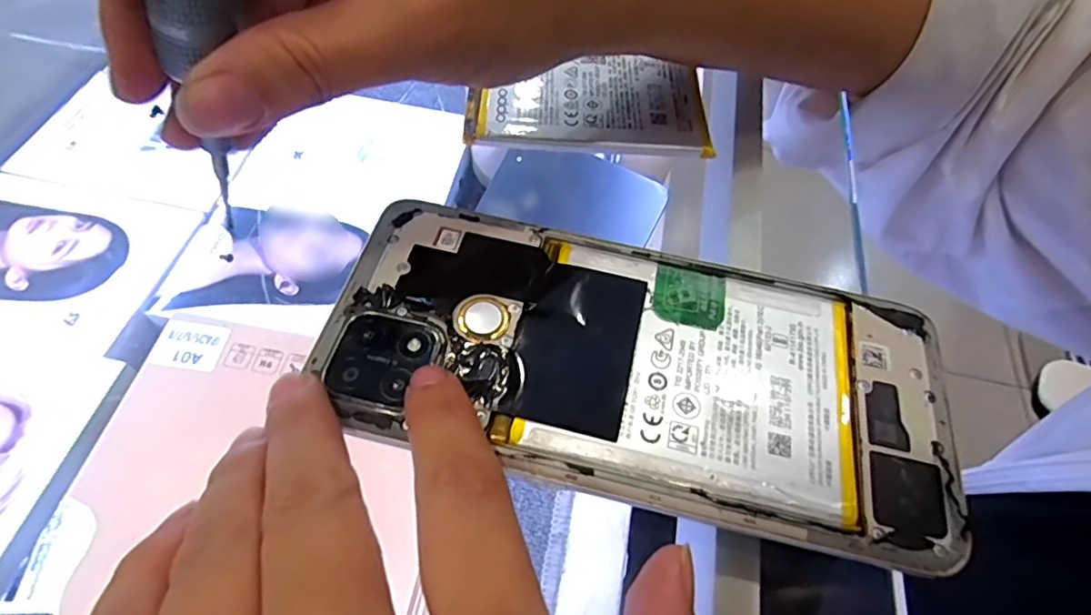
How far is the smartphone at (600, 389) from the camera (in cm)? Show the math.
Edges: (312, 346), (968, 509)
True size parallel to the image plane ≈ 18.0 cm
Size in the image = √((968 - 312)² + (509 - 346)²) = 676 px
Focal length ≈ 580 px
Distance from the camera = focal length · true size / size in the image = 580 · 18.0 / 676 = 15.4 cm
